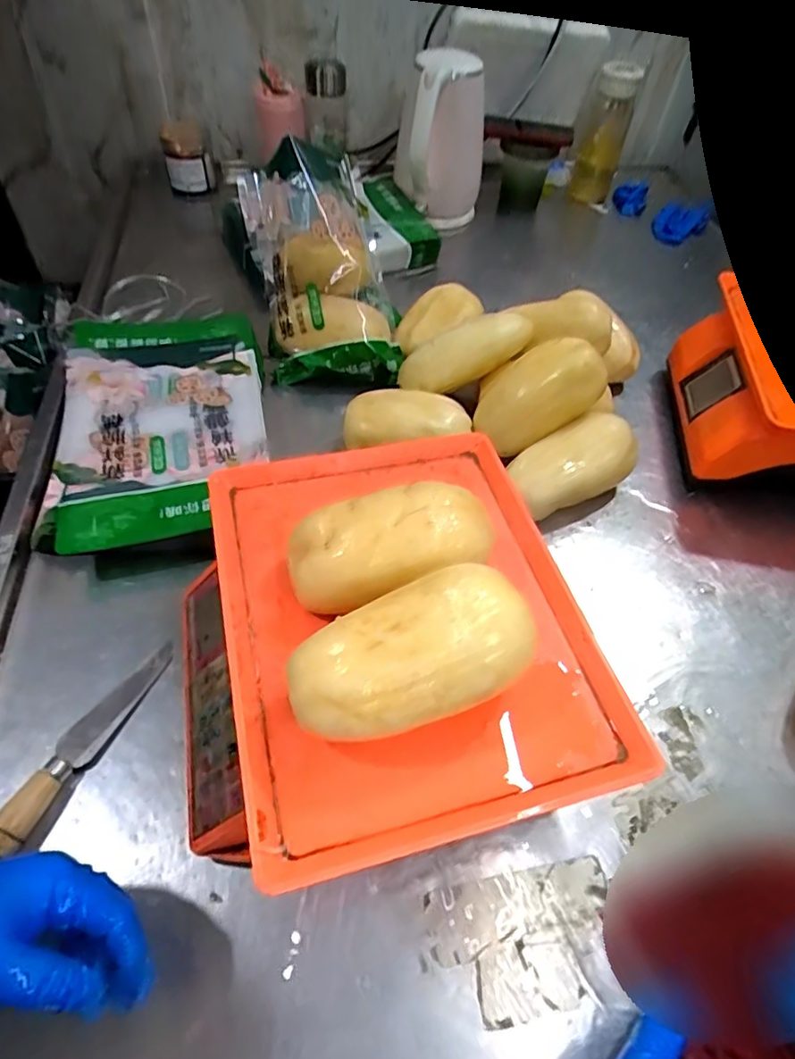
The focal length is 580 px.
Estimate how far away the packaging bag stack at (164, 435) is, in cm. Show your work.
Edges: (153, 321), (153, 542)
Physical size ≈ 24.5 cm
Apparent size = 542 - 321 = 221 px
Depth = focal length * physical size / apparent size = 580 * 24.5 / 221 = 64.3 cm
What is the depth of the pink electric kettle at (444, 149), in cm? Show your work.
Edges: (457, 49), (435, 229)
Physical size ≈ 30.9 cm
Apparent size = sqrt((457 - 435)^2 + (229 - 49)^2) = 181 px
Depth = focal length * physical size / apparent size = 580 * 30.9 / 181 = 99.0 cm
